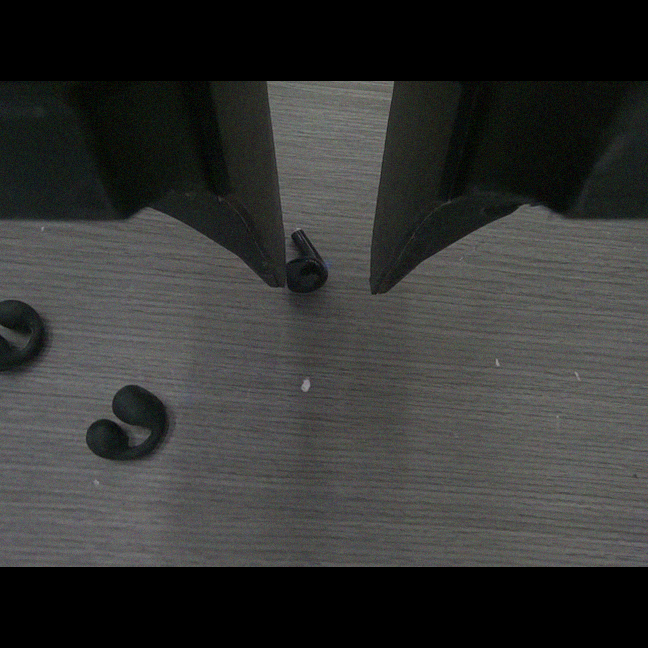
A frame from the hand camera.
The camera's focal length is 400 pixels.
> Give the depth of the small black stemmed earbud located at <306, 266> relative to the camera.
6.4 in.
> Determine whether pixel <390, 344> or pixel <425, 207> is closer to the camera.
Pixel <425, 207>.
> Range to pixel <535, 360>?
6.5 in.
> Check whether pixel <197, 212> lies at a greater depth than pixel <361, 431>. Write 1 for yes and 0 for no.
0
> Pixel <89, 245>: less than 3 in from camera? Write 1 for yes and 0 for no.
0
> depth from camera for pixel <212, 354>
6.2 in.
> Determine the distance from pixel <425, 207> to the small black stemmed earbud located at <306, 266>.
3.6 in.
